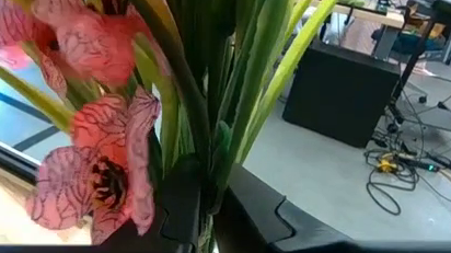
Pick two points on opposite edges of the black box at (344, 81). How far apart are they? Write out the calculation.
Real size ≈ 61.1 cm
Endpoints: (325, 135), (356, 51)
Size in the image = √((356 - 325)² + (135 - 51)²) = 90 px
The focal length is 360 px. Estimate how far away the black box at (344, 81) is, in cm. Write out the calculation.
Distance from the camera = focal length · real size / size in the image = 360 · 61.1 / 90 = 244.4 cm
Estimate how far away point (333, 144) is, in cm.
246.8
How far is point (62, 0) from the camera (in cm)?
9.5
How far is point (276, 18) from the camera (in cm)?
8.4
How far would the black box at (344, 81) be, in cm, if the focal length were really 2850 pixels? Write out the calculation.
Distance from the camera = focal length · real size / size in the image = 2850 · 61.1 / 90 = 1934.8 cm
